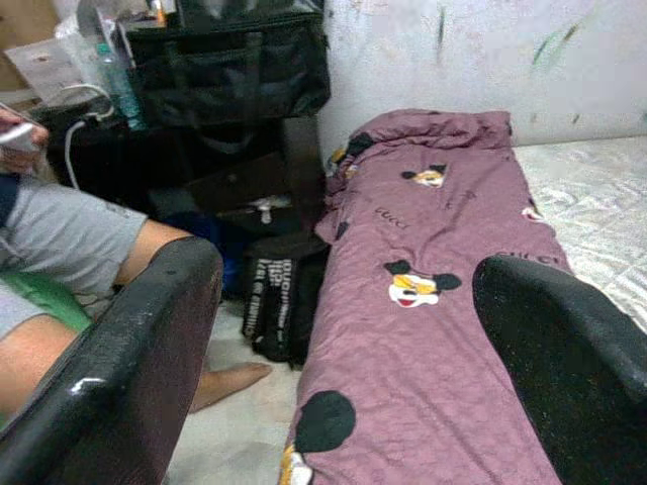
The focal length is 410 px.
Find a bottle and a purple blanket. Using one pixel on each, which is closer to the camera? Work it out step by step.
Bottle: at (122, 93), depth ≈ 112.3 cm
Purple blanket: at (407, 399), depth ≈ 52.5 cm
Comparison: 52.5 < 112.3
Closer to the camera: purple blanket
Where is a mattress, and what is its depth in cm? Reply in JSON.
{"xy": [587, 184], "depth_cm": 100.4}
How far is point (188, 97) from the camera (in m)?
0.965
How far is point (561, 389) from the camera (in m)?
0.071
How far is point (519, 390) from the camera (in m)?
0.086
